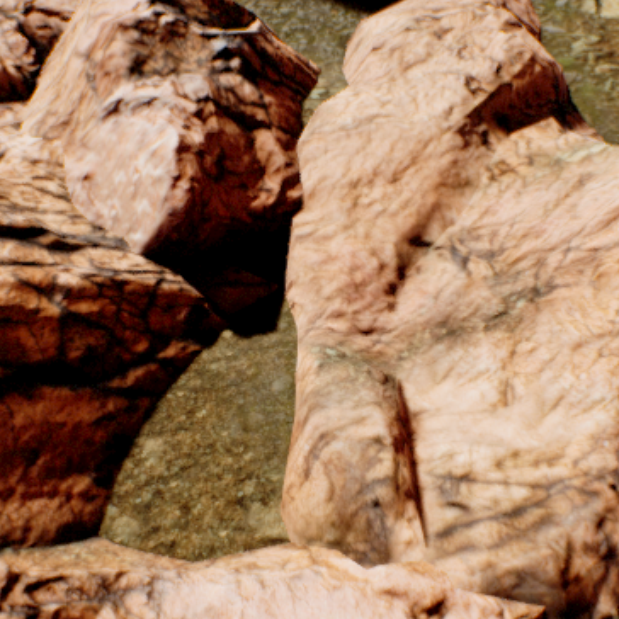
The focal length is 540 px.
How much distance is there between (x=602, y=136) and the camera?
79.0 feet

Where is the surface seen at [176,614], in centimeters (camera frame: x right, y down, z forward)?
(-343, 787, 1382)

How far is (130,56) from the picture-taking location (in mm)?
22162

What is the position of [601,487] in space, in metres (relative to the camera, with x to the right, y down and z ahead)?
(7.26, 4.43, 13.38)

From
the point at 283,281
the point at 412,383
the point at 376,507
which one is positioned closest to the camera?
the point at 376,507

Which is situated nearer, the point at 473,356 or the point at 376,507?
the point at 376,507

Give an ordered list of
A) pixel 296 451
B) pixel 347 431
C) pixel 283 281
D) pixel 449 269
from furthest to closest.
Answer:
pixel 283 281 → pixel 449 269 → pixel 296 451 → pixel 347 431

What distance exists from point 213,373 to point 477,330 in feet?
29.0

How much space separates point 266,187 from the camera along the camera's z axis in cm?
2145

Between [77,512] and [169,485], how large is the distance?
2.65 m

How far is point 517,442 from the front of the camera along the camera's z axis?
1482cm

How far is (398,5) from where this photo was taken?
30.0 m

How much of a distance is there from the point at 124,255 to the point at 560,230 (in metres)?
14.8

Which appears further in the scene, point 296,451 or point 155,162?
point 155,162

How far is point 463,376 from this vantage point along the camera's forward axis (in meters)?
16.7

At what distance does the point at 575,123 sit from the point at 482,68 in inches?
195

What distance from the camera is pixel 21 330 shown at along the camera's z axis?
52.7 ft

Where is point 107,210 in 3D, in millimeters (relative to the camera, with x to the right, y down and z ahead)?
(-7852, -3855, 21390)

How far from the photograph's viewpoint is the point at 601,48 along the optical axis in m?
28.4

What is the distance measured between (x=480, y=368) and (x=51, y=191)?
56.9ft

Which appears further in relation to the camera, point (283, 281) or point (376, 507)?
point (283, 281)

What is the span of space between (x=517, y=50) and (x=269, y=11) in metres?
16.2

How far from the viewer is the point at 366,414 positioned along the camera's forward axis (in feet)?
50.3
